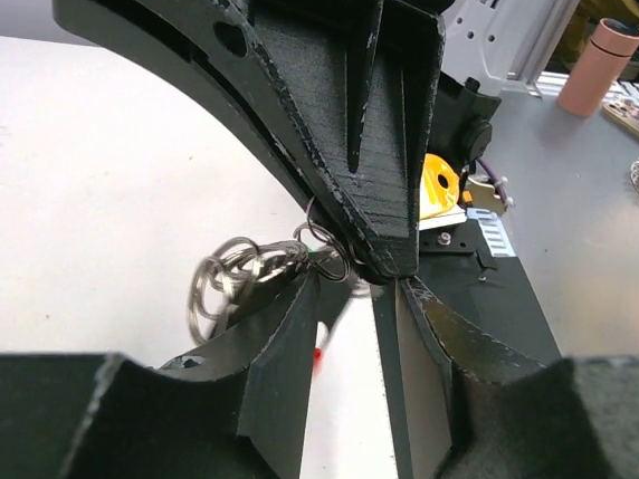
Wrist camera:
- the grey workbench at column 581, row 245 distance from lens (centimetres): 50.1
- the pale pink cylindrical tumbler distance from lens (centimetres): 65.3
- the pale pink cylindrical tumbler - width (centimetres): 6.4
